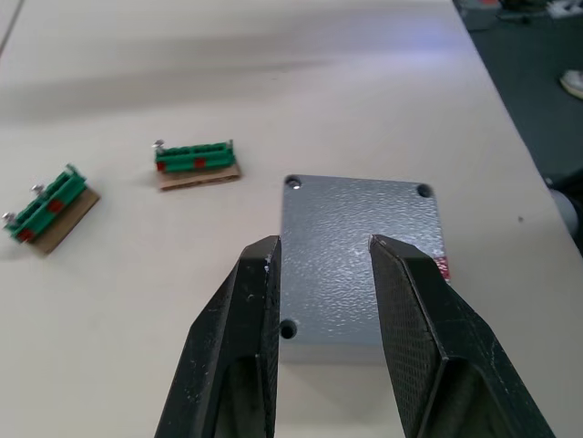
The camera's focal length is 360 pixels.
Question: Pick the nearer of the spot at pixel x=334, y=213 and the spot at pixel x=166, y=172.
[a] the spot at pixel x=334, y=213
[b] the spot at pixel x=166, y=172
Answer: [a] the spot at pixel x=334, y=213

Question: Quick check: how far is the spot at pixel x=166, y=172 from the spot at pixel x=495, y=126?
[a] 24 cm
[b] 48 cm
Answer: [a] 24 cm

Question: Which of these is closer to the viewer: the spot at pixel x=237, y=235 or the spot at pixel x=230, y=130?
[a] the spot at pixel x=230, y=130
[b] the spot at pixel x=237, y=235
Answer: [b] the spot at pixel x=237, y=235

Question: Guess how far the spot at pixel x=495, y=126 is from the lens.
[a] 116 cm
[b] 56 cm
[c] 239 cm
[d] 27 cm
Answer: [d] 27 cm

